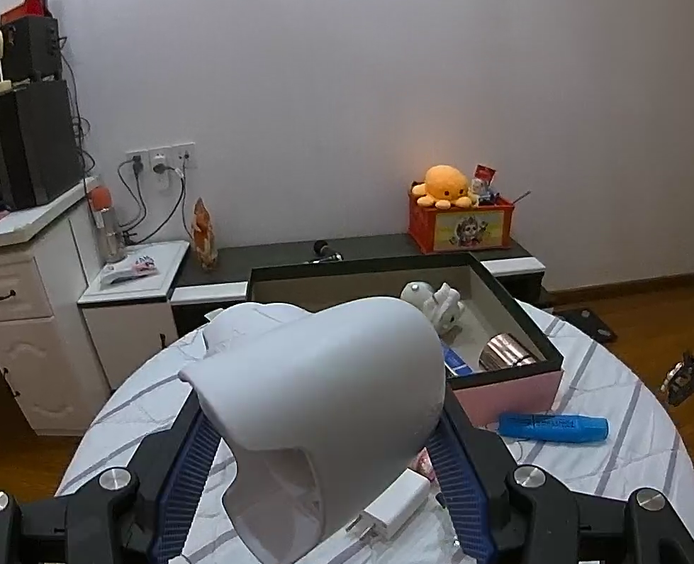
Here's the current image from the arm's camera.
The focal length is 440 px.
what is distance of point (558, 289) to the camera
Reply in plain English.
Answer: Relative to the camera, point (558, 289) sits at a depth of 6.1 feet.
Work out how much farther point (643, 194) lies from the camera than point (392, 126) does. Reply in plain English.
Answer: With point (392, 126) set to zero depth, point (643, 194) sits at 0.9 feet.
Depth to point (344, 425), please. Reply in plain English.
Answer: Point (344, 425) appears at a camera distance of 0.2 feet.
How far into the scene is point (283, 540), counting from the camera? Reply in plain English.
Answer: Point (283, 540) is at a depth of 0.3 feet.
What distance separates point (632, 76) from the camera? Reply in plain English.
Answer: Measured from the camera, point (632, 76) is 4.8 feet away.
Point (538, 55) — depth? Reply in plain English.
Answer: Point (538, 55) appears at a camera distance of 4.6 feet.
